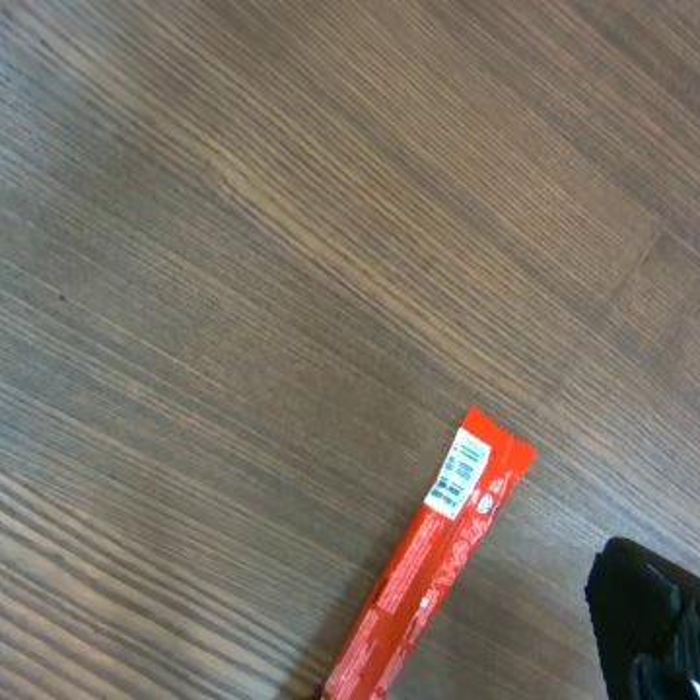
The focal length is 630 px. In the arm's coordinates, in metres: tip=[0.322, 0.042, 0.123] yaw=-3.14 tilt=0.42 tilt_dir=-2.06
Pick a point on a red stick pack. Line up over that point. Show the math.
Red stick pack: pixel (489, 457)
Spot straight below the gripper: (202, 409)
Gap right in the picture ≈ 0.114 m
Gap up in the picture ≈ -0.022 m
Picture right, in the arm's axes = (cos(yaw), sin(yaw)) = (cos(-3.14), sin(-3.14)) = (-1.000, -0.002)
Picture up, in the arm's axes = (-sin(yaw), cos(yaw)) = (0.002, -1.000)
Move = gap right × picture right + gap up × picture up = 0.114 × (-1.000, -0.002) + (-0.022) × (0.002, -1.000) = (-0.114, 0.022) m
Goal = tip + move = (0.322, 0.042) + (-0.114, 0.022) = (0.208, 0.064) m
Length of the move = √((-0.114)² + 0.022²) = 0.116 m
Lined up before moving (within 0.02 m)? 0.116 ≥ 0.02, so no
